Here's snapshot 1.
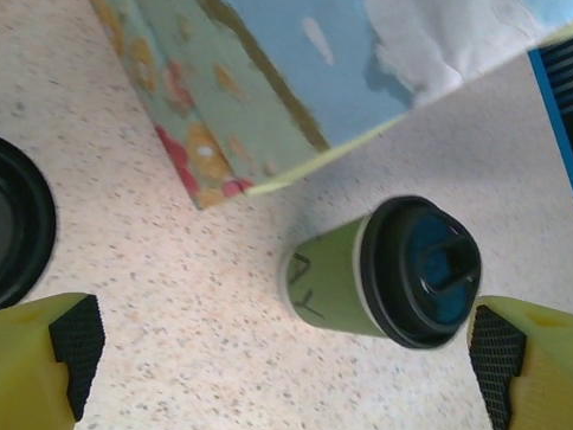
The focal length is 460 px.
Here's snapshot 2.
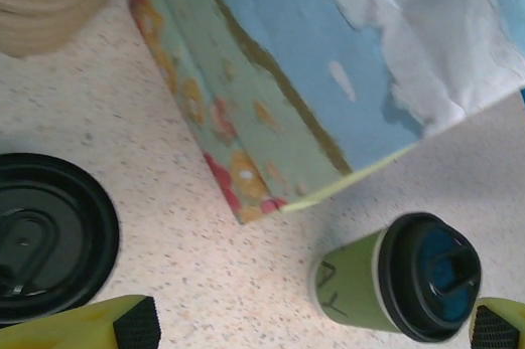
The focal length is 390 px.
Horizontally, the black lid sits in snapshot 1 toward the right.
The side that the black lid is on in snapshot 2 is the right.
